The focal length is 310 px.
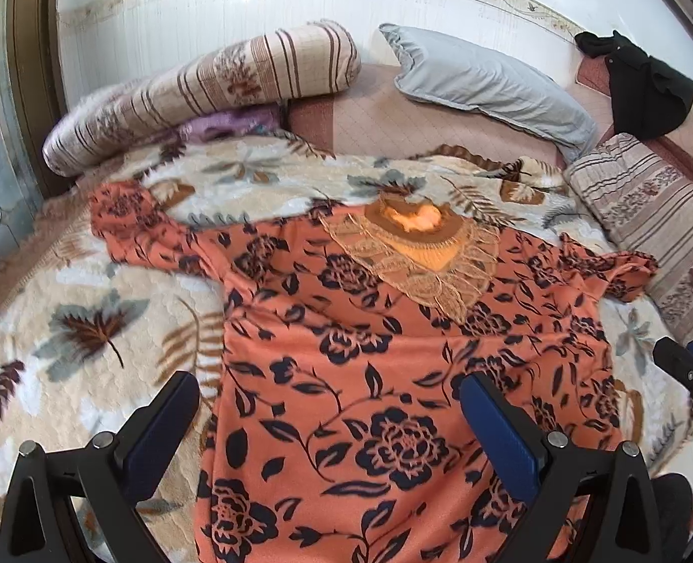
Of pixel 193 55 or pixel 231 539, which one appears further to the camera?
pixel 193 55

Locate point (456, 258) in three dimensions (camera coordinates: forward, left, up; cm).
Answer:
(39.2, -14.6, 3.1)

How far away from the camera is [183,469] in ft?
0.588

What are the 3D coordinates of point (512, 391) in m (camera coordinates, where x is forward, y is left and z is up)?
(0.238, -0.152, -0.099)

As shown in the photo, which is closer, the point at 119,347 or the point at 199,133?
the point at 119,347

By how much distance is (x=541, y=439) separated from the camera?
6.7cm

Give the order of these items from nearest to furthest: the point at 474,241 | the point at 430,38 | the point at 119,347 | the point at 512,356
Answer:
1. the point at 119,347
2. the point at 512,356
3. the point at 474,241
4. the point at 430,38

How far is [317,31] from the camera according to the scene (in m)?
0.408

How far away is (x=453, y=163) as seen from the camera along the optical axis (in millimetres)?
627

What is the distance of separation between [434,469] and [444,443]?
0.024 m

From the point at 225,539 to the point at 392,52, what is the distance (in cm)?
104.6

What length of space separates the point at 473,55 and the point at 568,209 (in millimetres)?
421

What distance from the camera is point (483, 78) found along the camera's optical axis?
0.512 meters

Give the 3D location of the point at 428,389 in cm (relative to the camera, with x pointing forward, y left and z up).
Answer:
(24.2, -7.0, -9.0)

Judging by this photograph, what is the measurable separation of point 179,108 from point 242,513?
0.587 metres

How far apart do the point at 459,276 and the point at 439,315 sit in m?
0.077

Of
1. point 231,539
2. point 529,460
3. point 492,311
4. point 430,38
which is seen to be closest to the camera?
point 529,460

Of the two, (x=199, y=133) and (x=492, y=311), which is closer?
(x=492, y=311)

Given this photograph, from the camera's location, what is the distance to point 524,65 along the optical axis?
0.532 metres

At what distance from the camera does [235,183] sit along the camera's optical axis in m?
0.458

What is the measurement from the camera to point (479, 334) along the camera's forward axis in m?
0.303

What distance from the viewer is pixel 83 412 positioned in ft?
0.521

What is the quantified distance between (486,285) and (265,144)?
475 mm
